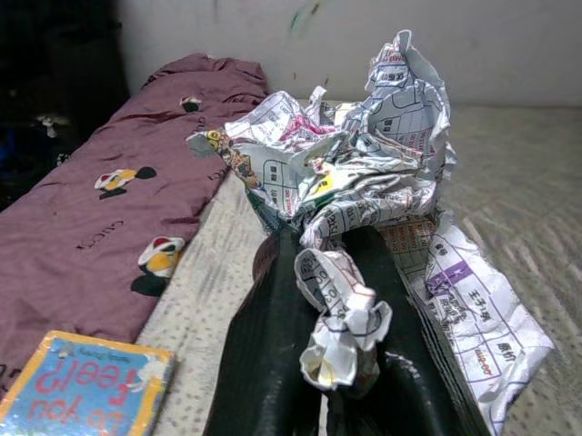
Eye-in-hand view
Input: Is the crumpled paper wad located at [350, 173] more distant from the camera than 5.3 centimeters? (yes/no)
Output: yes
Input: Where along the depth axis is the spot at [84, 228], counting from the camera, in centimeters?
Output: Around 71.9 centimeters.
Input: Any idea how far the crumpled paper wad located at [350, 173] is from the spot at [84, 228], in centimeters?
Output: The distance is about 74.8 centimeters.
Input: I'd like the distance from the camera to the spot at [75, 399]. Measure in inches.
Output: Looks like 16.9 inches.
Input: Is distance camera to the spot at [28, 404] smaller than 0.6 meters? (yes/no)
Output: yes
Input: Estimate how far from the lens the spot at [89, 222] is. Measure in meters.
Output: The spot at [89, 222] sits about 0.733 meters away.
